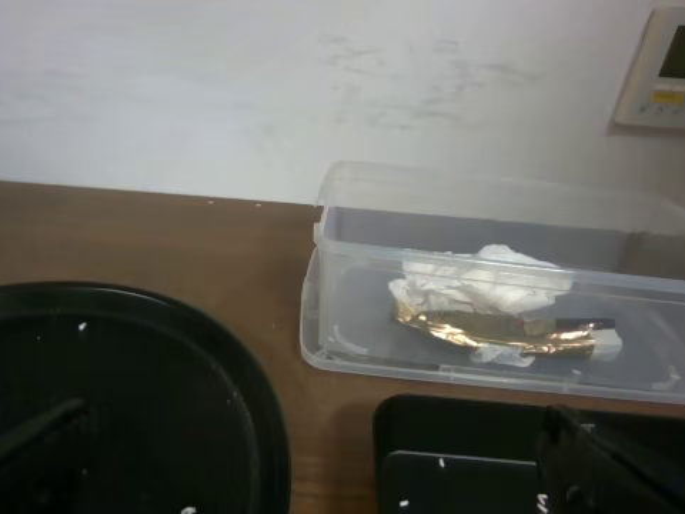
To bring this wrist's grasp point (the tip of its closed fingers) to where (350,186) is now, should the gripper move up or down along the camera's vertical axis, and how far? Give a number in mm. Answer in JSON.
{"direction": "up", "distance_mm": 106}

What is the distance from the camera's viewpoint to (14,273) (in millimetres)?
429

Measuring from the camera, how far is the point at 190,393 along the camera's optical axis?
12.54 inches

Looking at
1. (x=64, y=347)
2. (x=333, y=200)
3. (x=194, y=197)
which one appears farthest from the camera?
(x=194, y=197)

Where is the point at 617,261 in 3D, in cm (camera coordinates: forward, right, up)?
(50.3, 28.8, -0.5)

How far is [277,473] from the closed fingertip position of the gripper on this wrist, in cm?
19.0

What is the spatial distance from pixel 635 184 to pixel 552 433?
0.638 m

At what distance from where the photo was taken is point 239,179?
0.620 m

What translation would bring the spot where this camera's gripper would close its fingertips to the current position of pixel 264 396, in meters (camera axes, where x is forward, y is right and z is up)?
(0.213, -0.046, -0.058)

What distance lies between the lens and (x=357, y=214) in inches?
19.25

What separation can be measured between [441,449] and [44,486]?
0.260 meters

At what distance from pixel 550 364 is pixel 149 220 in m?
0.456

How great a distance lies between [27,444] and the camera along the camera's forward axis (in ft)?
0.232

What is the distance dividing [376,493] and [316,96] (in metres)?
0.450

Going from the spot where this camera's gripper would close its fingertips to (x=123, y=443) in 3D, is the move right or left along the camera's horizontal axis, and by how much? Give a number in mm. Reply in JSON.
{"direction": "left", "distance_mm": 131}

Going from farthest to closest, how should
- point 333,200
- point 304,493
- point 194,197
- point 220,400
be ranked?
point 194,197 → point 333,200 → point 220,400 → point 304,493

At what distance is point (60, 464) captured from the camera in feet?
0.261

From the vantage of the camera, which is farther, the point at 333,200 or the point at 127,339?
the point at 333,200

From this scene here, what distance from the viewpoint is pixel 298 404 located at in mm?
325

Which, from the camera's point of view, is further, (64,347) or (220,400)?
(64,347)

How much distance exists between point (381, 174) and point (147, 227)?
0.281 m

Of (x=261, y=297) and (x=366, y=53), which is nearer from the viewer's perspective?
(x=261, y=297)

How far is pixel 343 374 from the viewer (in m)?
0.355

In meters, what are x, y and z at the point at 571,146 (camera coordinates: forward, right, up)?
(0.594, 0.285, 0.138)

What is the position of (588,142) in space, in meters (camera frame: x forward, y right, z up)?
(0.591, 0.305, 0.143)

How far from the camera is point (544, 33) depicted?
52.9 cm

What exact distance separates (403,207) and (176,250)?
0.248 meters
